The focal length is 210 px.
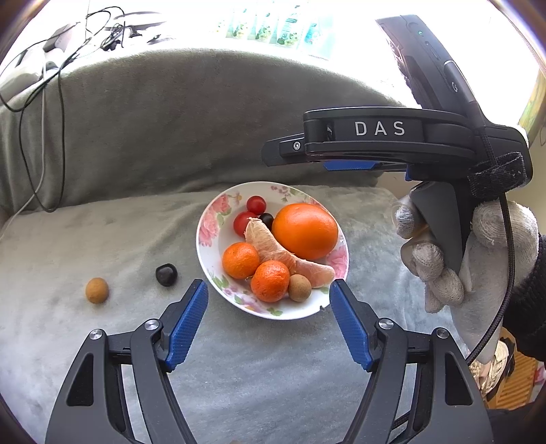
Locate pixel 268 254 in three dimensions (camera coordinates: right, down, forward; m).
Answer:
(0.000, 0.029, 0.217)

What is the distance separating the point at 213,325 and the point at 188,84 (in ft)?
0.847

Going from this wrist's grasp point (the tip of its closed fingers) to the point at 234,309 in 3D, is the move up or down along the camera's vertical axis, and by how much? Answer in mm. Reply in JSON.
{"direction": "down", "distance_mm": 52}

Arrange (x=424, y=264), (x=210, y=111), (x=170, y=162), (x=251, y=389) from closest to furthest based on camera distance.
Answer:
(x=424, y=264)
(x=251, y=389)
(x=210, y=111)
(x=170, y=162)

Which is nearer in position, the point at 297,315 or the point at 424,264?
the point at 424,264

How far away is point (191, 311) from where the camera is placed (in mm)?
88

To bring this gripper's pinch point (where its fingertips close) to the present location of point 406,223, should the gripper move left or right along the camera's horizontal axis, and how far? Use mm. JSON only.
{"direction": "right", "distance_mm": 80}

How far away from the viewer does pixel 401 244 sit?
324mm

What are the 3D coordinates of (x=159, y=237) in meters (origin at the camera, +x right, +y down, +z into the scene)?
(-0.131, 0.013, 0.227)

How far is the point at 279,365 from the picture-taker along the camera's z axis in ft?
0.587

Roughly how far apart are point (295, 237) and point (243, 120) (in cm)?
16.0

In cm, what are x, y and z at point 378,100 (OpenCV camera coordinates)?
(17.4, -20.0, 25.4)

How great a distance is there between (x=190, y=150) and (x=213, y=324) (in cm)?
21.7

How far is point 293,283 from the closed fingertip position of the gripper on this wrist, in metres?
0.075

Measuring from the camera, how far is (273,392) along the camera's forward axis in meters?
0.158

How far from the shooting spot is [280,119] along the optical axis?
255 mm

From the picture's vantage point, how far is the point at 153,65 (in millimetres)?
143

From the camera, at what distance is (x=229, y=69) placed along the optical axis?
7.08 inches

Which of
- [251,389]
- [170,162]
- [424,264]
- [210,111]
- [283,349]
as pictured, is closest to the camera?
[424,264]

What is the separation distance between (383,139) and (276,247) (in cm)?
16.1

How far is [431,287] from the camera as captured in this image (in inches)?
3.93

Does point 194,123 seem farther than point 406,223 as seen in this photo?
Yes

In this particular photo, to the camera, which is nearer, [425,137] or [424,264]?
[425,137]

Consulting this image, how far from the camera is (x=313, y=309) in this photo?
0.645 feet

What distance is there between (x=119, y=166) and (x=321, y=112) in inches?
10.80

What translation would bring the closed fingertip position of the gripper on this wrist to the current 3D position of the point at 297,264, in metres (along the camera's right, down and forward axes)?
(0.030, 0.005, 0.084)

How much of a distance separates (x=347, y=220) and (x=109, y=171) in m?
0.372
